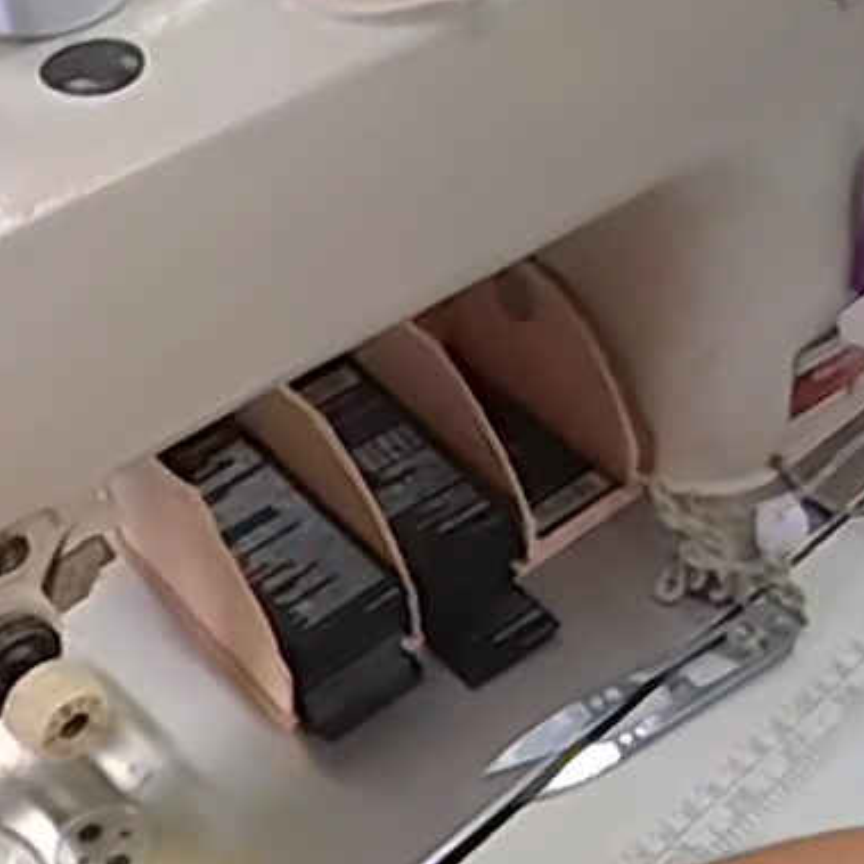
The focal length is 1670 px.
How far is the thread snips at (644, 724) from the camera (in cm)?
50.2
